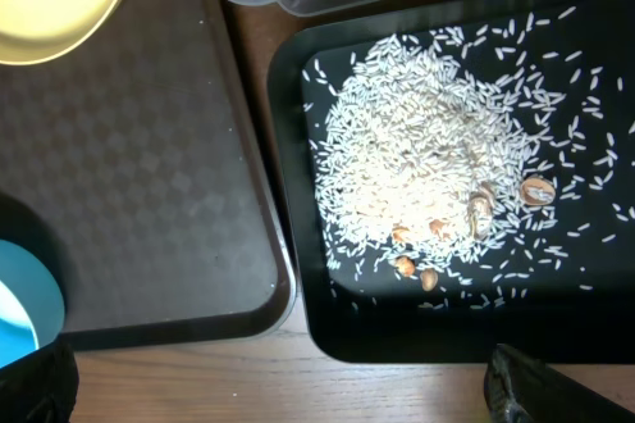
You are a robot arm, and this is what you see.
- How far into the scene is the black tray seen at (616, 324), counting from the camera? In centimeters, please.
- ~23.6 cm
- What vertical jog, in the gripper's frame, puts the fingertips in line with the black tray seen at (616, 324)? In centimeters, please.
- down 7.7 cm
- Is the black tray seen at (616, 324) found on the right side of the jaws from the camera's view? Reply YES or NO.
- YES
